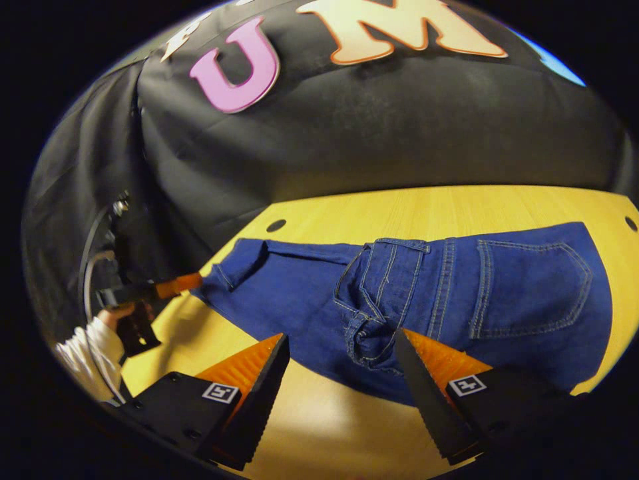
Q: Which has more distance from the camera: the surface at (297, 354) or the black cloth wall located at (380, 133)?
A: black cloth wall located at (380, 133)
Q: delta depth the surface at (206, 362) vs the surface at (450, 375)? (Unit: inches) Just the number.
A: 7.0
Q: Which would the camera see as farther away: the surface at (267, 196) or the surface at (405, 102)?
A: surface at (267, 196)
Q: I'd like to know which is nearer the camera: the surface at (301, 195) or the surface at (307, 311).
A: surface at (307, 311)
